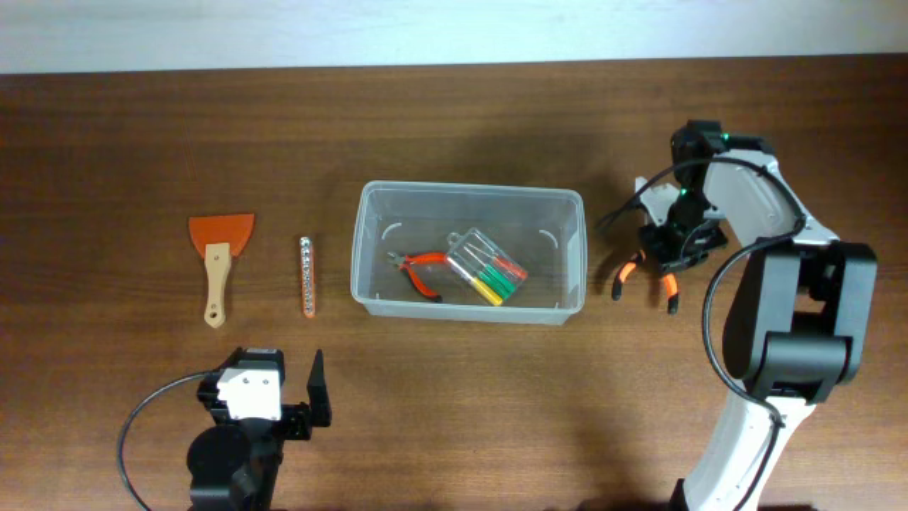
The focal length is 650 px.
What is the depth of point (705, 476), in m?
0.660
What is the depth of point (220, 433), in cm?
60.5
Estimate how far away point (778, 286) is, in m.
0.522
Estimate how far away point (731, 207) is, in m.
0.652
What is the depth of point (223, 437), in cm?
60.2
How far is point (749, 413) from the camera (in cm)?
57.1
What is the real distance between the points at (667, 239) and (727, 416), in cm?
28.7
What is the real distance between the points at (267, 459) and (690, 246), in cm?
56.6
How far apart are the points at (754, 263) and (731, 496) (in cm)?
25.1
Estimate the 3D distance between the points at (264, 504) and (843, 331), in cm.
55.2
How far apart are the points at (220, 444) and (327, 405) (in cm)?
15.2
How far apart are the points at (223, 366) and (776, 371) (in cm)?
57.5
